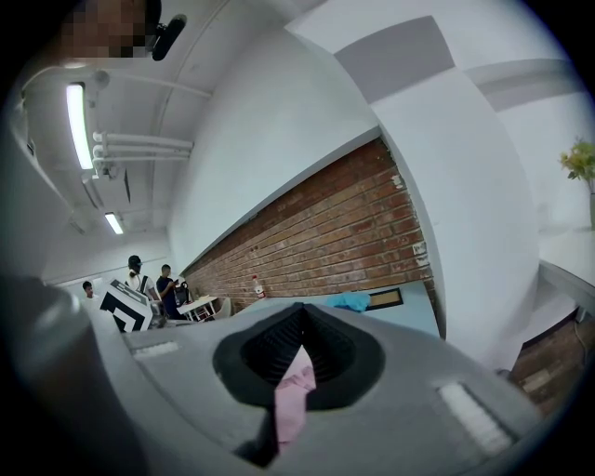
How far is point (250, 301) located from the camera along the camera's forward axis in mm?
1351

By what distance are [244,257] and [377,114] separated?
134.3 cm

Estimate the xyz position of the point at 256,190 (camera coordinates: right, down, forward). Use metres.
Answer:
(-0.270, -0.277, 0.828)

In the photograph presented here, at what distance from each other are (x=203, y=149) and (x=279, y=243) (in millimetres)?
1416

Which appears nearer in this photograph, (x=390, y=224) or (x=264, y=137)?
(x=390, y=224)

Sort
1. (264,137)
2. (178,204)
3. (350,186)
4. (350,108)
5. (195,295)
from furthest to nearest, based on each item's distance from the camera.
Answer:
(195,295), (178,204), (264,137), (350,186), (350,108)

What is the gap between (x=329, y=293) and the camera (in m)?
0.81

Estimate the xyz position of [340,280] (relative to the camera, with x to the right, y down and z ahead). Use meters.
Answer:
(0.229, 0.255, 0.755)

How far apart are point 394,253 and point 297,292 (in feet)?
2.19

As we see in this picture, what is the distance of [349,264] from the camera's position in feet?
2.35

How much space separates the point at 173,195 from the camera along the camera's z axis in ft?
7.87

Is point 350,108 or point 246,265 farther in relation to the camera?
point 246,265

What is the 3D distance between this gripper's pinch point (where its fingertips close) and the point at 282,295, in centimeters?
104.2

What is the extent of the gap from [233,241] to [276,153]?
96.4cm

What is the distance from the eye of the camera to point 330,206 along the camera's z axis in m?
0.72

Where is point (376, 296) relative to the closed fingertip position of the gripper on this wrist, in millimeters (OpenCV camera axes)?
(352, 224, 458)

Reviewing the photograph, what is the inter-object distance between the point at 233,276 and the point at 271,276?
0.65 m

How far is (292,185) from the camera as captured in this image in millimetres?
741

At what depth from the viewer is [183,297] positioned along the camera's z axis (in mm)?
2467

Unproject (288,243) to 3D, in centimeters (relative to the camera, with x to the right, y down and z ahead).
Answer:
(-7.4, 5.4, 92.4)

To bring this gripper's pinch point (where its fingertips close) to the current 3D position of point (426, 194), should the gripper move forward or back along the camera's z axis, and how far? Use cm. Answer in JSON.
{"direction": "forward", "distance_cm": 22.8}

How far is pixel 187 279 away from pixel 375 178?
4.77 metres

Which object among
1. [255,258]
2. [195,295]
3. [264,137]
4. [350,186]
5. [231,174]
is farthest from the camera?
[195,295]

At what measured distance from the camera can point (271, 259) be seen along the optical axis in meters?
1.05

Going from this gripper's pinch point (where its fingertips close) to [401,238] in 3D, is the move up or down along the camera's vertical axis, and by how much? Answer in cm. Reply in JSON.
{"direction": "up", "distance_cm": 3.7}

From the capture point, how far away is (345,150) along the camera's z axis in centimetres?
54.5
